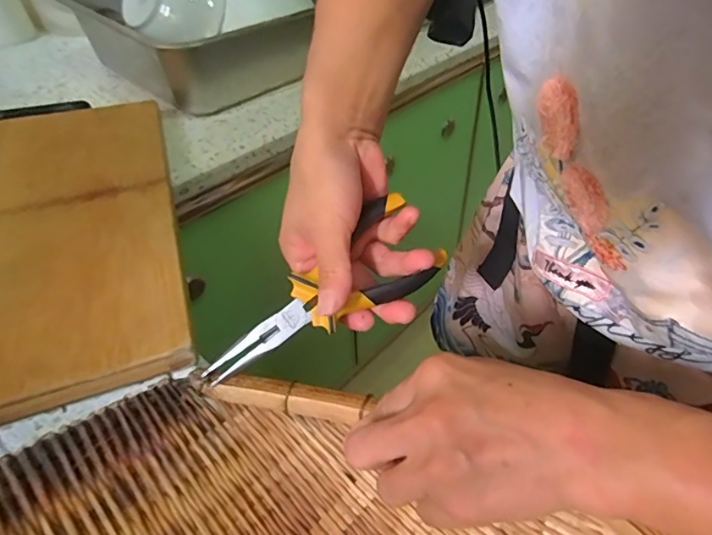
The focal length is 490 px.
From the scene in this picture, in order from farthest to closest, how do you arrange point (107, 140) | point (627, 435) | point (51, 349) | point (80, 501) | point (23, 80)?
point (23, 80) → point (107, 140) → point (51, 349) → point (80, 501) → point (627, 435)

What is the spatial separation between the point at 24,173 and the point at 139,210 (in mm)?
140

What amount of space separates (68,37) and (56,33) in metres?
0.019

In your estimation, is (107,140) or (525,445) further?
(107,140)

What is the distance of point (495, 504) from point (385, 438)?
5.6 cm

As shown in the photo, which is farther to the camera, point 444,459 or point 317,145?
point 317,145

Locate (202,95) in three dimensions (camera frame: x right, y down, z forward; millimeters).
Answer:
(-179, -209, 611)

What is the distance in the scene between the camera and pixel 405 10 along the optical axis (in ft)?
1.014

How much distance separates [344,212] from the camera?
291 millimetres

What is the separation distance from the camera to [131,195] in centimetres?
49.4

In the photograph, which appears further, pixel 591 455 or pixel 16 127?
pixel 16 127

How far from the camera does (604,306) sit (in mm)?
291

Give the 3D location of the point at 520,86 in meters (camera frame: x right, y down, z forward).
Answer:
(0.093, -0.101, 0.257)

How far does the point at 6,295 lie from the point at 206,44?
0.324 metres

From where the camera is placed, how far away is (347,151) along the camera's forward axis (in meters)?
0.296

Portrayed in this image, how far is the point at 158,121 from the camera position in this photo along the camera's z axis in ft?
1.986

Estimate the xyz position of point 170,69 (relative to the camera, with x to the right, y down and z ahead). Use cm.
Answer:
(-20.6, -22.8, 58.4)

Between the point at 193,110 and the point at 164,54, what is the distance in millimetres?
80

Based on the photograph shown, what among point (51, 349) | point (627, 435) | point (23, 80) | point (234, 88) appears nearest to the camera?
point (627, 435)

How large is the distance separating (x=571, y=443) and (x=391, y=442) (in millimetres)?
79

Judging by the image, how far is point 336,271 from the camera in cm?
28.8

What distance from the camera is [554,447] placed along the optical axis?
0.657ft

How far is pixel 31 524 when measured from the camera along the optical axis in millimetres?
268
